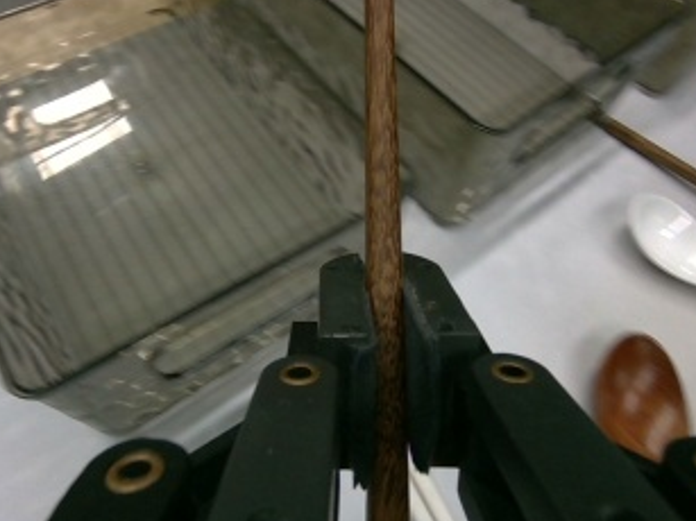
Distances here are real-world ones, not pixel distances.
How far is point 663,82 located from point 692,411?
21.2 cm

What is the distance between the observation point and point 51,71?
306 mm

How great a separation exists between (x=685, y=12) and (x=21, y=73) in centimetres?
37.9

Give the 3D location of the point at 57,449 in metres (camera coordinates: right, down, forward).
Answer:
(-0.122, 0.080, 0.203)

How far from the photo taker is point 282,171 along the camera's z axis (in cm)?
27.7

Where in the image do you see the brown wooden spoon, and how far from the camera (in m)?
[640, 395], 0.214 m

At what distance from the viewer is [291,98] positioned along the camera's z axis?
0.808ft

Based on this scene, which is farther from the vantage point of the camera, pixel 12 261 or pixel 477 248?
pixel 477 248

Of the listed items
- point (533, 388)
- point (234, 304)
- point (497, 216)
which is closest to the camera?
point (533, 388)

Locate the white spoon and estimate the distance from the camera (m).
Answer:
[676, 245], 0.258 m

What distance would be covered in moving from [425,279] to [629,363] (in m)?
0.171

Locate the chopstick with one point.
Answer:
(379,168)

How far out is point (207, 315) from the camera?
6.39 inches

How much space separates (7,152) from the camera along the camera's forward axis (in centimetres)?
27.3

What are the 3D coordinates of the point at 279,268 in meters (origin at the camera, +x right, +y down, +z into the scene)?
(-0.023, 0.003, 0.167)

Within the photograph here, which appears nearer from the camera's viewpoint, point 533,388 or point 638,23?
point 533,388

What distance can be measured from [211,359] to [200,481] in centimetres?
13.8

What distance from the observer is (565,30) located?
1.021 feet

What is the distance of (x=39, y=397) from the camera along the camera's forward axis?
5.53 inches

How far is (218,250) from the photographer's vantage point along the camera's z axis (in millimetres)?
252
